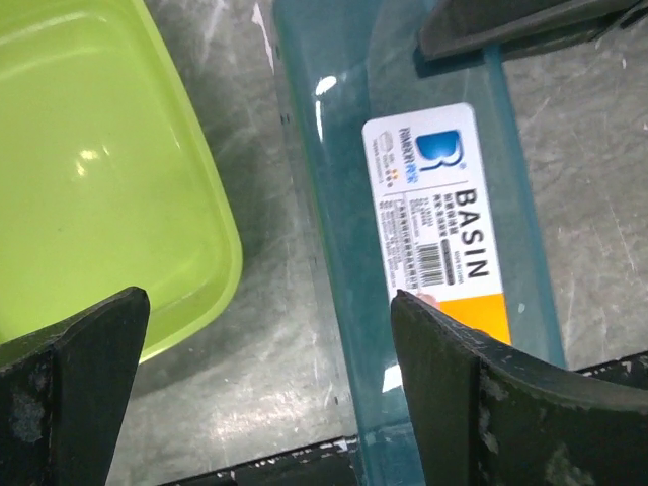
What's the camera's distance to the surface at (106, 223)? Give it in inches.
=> 16.0 inches.
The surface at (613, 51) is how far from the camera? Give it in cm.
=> Approximately 46.0 centimetres.
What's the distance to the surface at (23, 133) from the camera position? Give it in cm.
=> About 40.2 centimetres from the camera.
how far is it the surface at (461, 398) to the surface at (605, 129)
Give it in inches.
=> ~18.3 inches
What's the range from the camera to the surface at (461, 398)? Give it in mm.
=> Estimated at 93 millimetres.
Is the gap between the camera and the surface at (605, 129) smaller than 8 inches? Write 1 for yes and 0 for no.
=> 0
